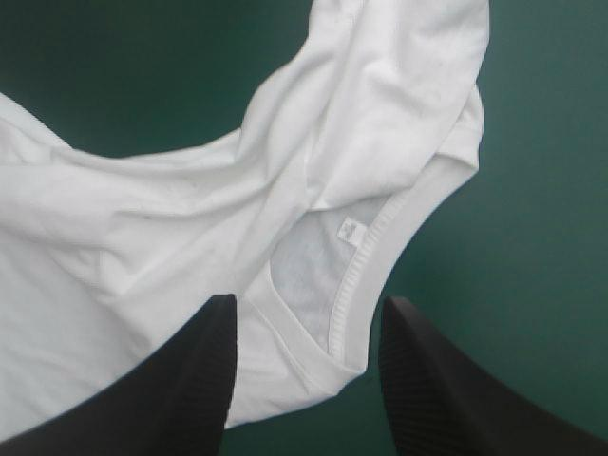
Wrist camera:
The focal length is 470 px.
* **the small neck label left/right of gripper:** Right.
* **the ribbed collar left or right of hand:** Right.
* **the small neck label depth estimate:** 30.8 cm.
